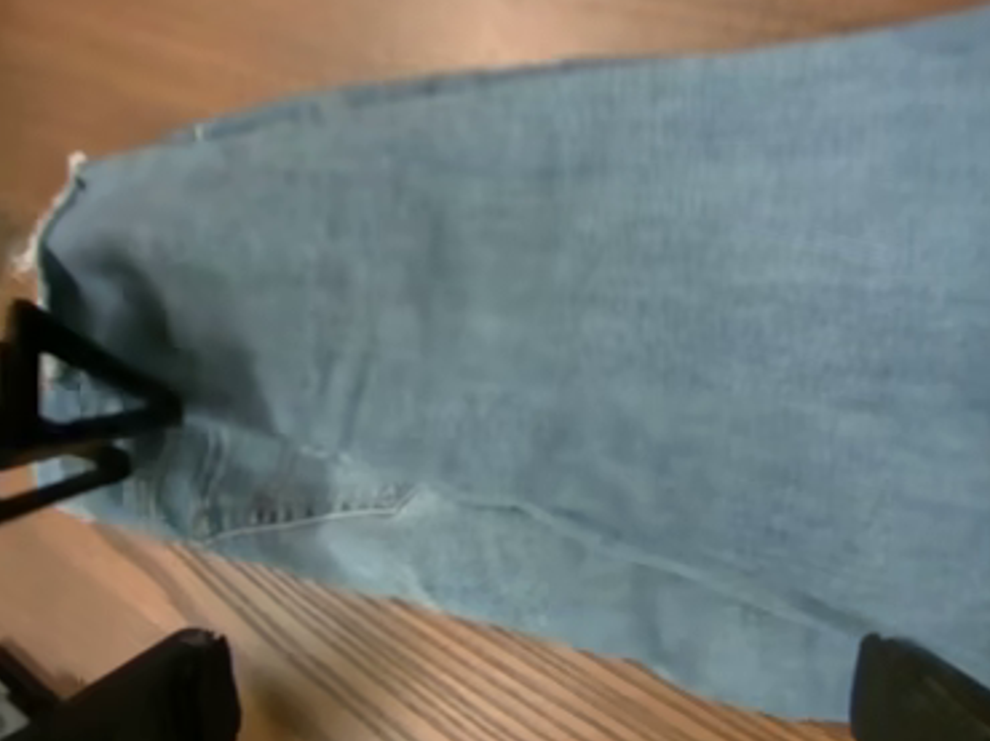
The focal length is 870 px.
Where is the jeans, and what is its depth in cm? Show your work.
Position in the image: (579, 335)
Edge pixels: (532, 66), (608, 655)
Size in the image = √((608 - 532)² + (655 - 66)²) = 594 px
True size ≈ 23.6 cm
Depth = focal length · true size / size in the image = 870 · 23.6 / 594 = 34.6 cm
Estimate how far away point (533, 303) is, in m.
0.350
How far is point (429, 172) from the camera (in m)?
0.369
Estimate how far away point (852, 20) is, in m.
0.308
